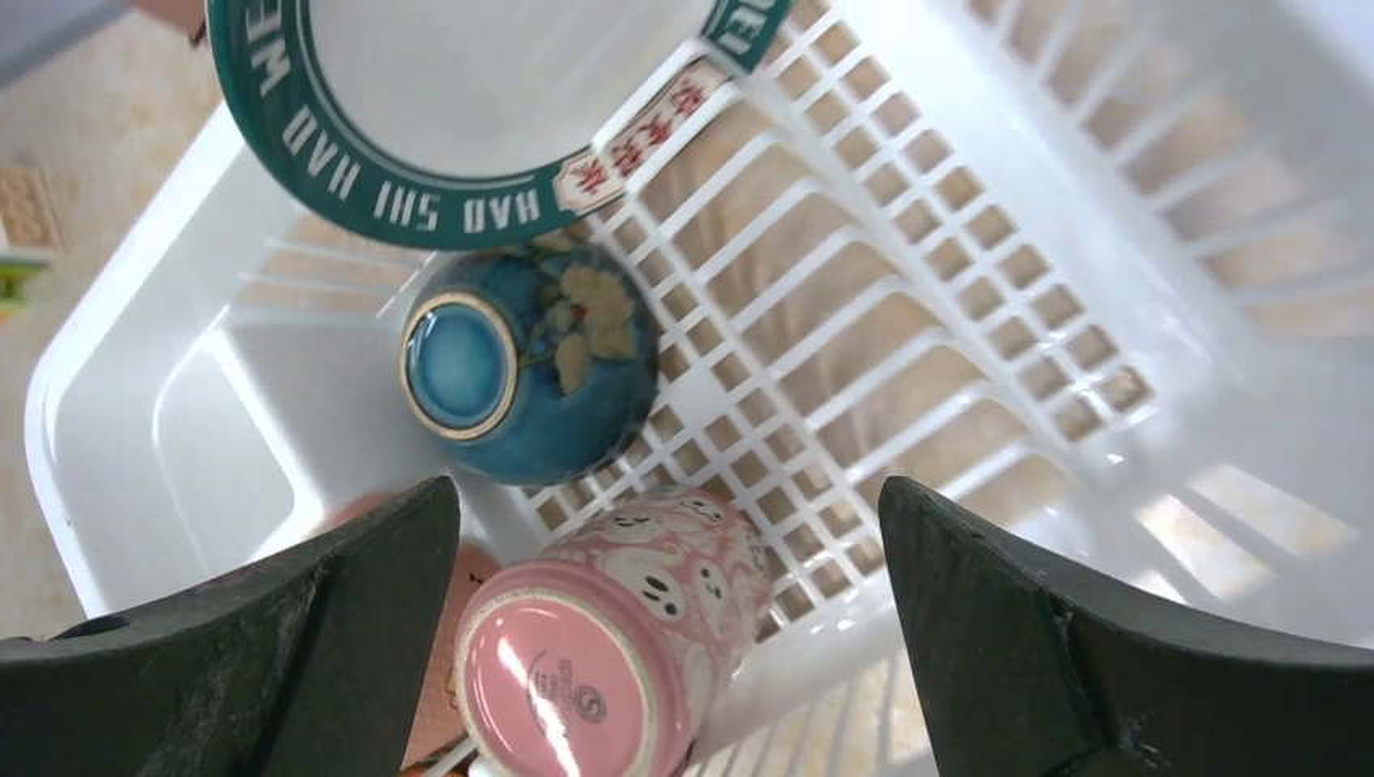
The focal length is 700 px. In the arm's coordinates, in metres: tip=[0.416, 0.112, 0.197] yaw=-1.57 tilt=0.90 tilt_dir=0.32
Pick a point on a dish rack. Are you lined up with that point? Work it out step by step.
Dish rack: pixel (994, 238)
Spot straight below the gripper: (817, 431)
Offset right in the image: about 0.070 m
Offset up in the image: about 0.079 m
Image right, in the arm's axes = (cos(yaw), sin(yaw)) = (cos(-1.57), sin(-1.57)) = (0.001, -1.000)
Image up, in the arm's axes = (-sin(yaw), cos(yaw)) = (1.000, 0.001)
Move = offset right * image right + offset up * image up = 0.070 * (0.001, -1.000) + 0.079 * (1.000, 0.001) = (0.079, -0.070) m
Target = tip + move = (0.416, 0.112) + (0.079, -0.070) = (0.495, 0.042) m
Distance to move = sqrt(0.079^2 + (-0.070)^2) = 0.106 m
Lined up (within 0.02 m)? 0.106 >= 0.02, so no
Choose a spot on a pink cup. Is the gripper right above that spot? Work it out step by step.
Pink cup: pixel (608, 630)
Spot straight below the gripper: (817, 431)
Offset right in the image: about -0.041 m
Offset up in the image: about -0.054 m
Image right, in the arm's axes = (cos(yaw), sin(yaw)) = (cos(-1.57), sin(-1.57)) = (0.001, -1.000)
Image up, in the arm's axes = (-sin(yaw), cos(yaw)) = (1.000, 0.001)
Move = offset right * image right + offset up * image up = -0.041 * (0.001, -1.000) + (-0.054) * (1.000, 0.001) = (-0.054, 0.041) m
Target = tip + move = (0.416, 0.112) + (-0.054, 0.041) = (0.362, 0.153) m
Distance to move = sqrt((-0.054)^2 + 0.041^2) = 0.068 m
Lined up (within 0.02 m)? 0.068 >= 0.02, so no
